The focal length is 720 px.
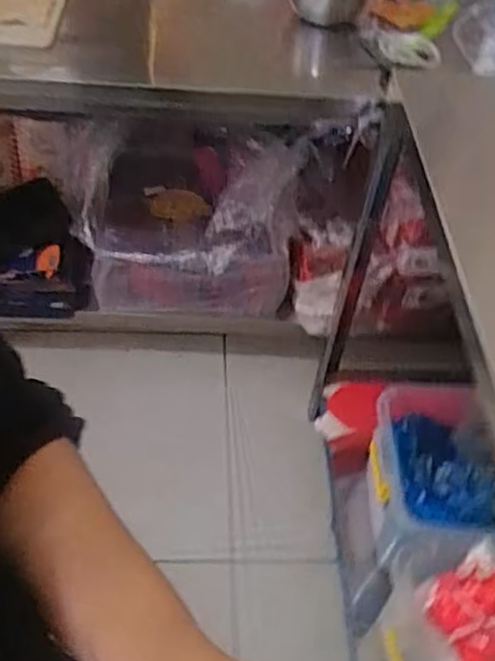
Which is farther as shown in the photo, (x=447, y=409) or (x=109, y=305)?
(x=109, y=305)

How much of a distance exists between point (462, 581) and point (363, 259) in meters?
0.669

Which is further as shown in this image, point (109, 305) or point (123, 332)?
point (123, 332)

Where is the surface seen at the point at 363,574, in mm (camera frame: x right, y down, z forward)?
(220, 465, 1362)

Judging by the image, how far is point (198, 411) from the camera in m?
1.722

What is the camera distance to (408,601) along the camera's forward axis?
1.092m

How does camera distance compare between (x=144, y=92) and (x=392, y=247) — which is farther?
(x=392, y=247)

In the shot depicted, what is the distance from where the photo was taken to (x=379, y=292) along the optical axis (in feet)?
5.008

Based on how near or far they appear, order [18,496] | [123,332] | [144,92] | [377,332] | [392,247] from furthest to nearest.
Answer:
[123,332]
[377,332]
[392,247]
[144,92]
[18,496]

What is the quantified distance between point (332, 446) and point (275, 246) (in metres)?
0.430

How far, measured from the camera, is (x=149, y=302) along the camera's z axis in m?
1.579

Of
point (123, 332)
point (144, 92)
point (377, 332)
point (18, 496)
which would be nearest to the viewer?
point (18, 496)

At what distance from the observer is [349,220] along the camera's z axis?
1.620 meters

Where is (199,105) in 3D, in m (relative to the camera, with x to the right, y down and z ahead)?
(-0.078, -0.362, 1.168)

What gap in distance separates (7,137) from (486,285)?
1.066 m

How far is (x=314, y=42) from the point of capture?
50.63 inches

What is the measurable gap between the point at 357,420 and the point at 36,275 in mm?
730

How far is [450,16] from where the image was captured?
1.313 m

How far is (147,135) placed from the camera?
152.7 centimetres

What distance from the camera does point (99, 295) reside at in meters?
1.563

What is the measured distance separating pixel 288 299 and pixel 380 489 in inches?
21.00

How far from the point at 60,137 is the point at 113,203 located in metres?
0.176

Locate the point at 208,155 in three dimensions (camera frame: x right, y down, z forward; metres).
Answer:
(-0.085, -0.373, 1.546)
